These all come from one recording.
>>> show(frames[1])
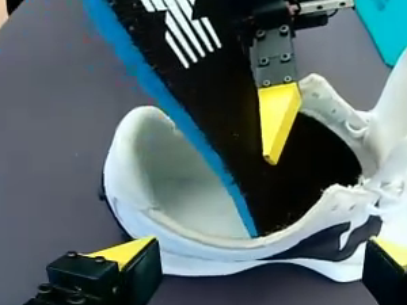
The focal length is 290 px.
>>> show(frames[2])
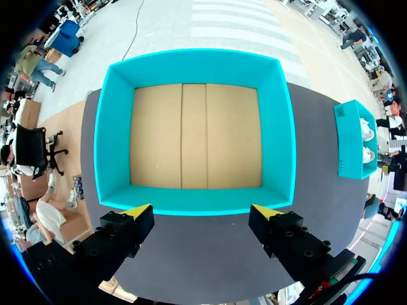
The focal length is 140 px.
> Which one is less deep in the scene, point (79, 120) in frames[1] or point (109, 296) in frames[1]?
Point (109, 296) in frames[1], by the look of it.
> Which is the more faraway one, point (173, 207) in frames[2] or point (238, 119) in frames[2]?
It would be point (238, 119) in frames[2].
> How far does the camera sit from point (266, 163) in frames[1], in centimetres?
That's 14.0 centimetres.
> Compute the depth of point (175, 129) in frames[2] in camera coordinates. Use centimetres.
About 33.1 centimetres.
